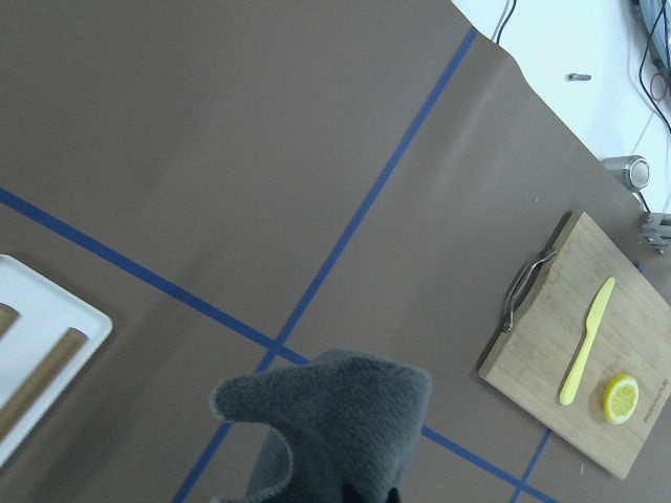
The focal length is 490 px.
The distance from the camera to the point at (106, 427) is 42.1 cm.
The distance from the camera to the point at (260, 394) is 15.2 cm.
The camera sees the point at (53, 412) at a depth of 40.3 cm.
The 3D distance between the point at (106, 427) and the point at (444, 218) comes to 38.7 cm.
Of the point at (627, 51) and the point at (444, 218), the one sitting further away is the point at (627, 51).
